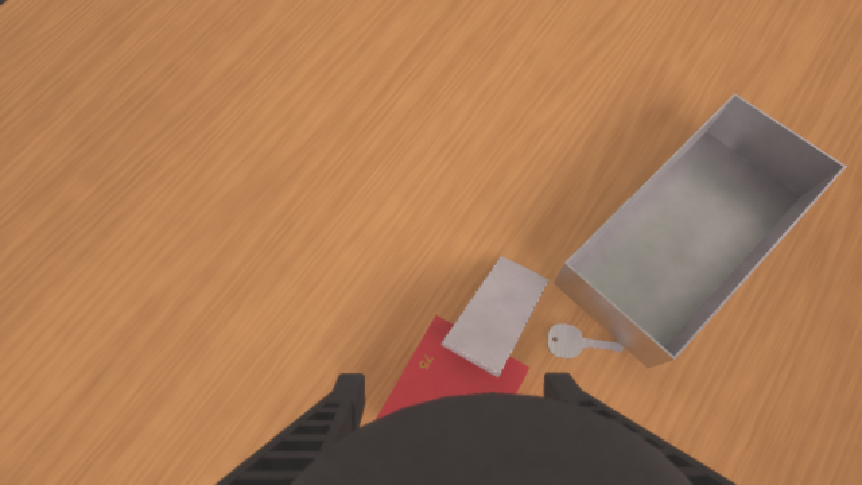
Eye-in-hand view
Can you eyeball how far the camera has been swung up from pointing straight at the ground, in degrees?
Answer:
21
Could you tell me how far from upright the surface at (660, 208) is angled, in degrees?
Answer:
90
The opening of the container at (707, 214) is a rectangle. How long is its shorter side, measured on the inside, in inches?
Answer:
3.7
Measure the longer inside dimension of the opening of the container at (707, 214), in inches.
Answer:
8.0
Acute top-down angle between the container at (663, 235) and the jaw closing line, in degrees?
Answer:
43
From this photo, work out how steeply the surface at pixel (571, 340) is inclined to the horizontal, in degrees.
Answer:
0
